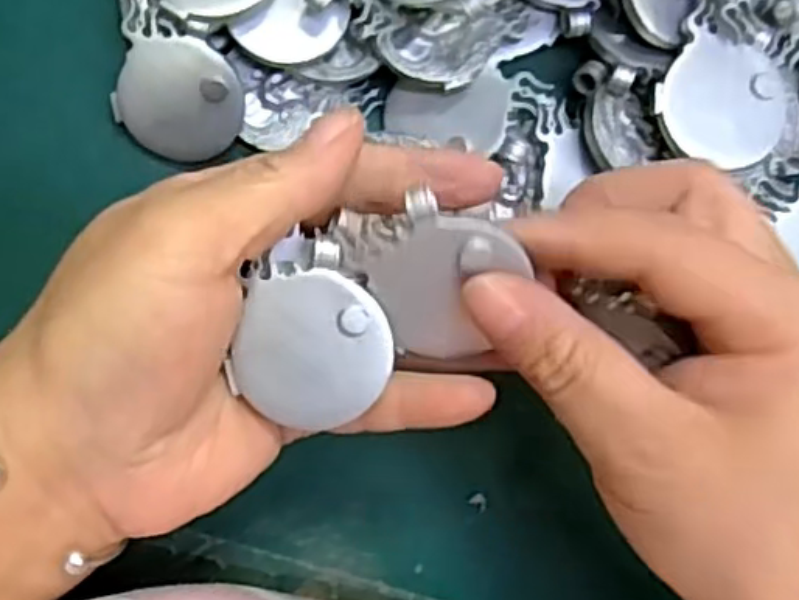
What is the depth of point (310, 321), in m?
0.222
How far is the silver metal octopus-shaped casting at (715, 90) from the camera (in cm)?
27.4
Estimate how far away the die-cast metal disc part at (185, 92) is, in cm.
28.0
